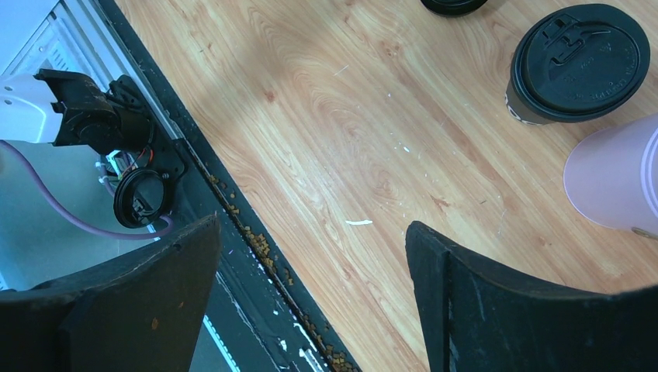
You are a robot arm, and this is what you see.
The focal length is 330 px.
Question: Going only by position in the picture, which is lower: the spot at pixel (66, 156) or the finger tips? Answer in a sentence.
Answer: The finger tips are lower in the picture.

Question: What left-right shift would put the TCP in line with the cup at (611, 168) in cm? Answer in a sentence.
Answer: I need to move sideways to line up with the cup at (611, 168), and the move is 23 centimeters right.

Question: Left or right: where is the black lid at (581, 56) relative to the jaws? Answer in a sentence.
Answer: With respect to the fingers, the black lid at (581, 56) is located on the right.

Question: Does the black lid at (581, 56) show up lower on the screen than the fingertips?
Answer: Nope.

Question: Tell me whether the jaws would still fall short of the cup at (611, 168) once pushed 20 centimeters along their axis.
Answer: nope

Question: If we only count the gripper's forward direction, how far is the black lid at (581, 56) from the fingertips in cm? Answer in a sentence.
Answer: The black lid at (581, 56) lies ahead of the gripper tips, along the gripper axis, by 15 centimeters.

